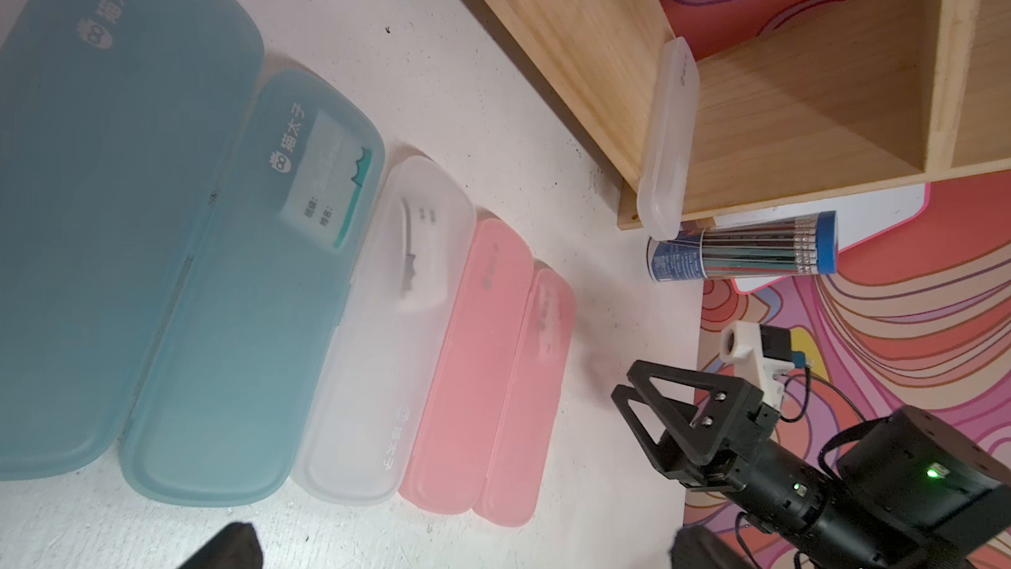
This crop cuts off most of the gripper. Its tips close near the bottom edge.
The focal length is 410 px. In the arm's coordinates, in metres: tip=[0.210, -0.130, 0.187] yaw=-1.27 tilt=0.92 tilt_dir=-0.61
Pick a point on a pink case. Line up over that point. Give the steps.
Pink case: at (472, 376)
Where the gripper would land: (249, 434)
Offset right in the image: about 0.159 m
Offset up in the image: about 0.014 m
Image right, in the arm's axes = (cos(yaw), sin(yaw)) = (cos(-1.27), sin(-1.27)) = (0.296, -0.955)
Image up, in the arm's axes = (-sin(yaw), cos(yaw)) = (0.955, 0.296)
Move = offset right * image right + offset up * image up = 0.159 * (0.296, -0.955) + 0.014 * (0.955, 0.296) = (0.060, -0.148) m
Target = tip + move = (0.210, -0.130) + (0.060, -0.148) = (0.270, -0.278) m
Length of the move = sqrt(0.060^2 + (-0.148)^2) = 0.160 m
Already lined up (within 0.02 m)? 0.160 >= 0.02, so no
